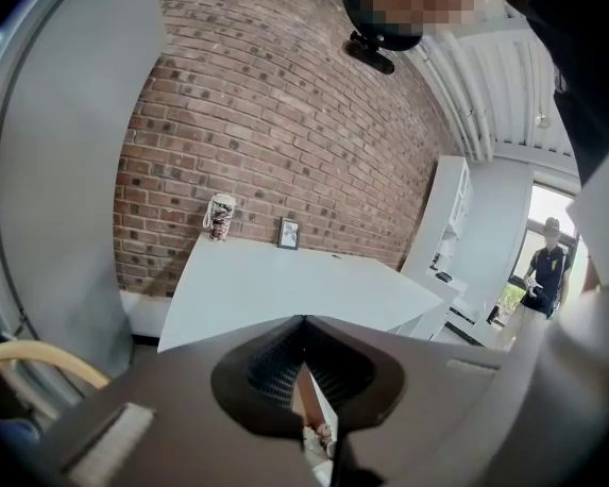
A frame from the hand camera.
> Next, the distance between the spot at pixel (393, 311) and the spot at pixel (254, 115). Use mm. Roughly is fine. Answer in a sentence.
The 3D distance between the spot at pixel (393, 311) and the spot at pixel (254, 115) comes to 926mm.
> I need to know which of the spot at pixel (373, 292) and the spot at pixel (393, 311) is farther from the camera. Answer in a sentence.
Of the two, the spot at pixel (373, 292) and the spot at pixel (393, 311), the farther is the spot at pixel (373, 292).
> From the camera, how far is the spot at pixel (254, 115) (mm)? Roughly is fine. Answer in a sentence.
In this image, the depth of the spot at pixel (254, 115) is roughly 542mm.
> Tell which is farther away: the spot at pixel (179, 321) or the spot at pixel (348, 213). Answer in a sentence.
In this photo, of the spot at pixel (179, 321) and the spot at pixel (348, 213), the more distant one is the spot at pixel (348, 213).
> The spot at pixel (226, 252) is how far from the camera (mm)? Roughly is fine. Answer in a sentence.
The camera sees the spot at pixel (226, 252) at a depth of 534mm.
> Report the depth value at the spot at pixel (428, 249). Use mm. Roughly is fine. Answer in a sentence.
The picture puts the spot at pixel (428, 249) at a depth of 1262mm.
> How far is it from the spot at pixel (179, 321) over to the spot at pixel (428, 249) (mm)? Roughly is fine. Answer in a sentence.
Measured in 3D, the distance from the spot at pixel (179, 321) to the spot at pixel (428, 249) is 1705mm.
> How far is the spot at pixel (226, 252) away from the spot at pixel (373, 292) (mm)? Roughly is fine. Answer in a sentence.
The direct distance between the spot at pixel (226, 252) and the spot at pixel (373, 292) works out to 575mm.
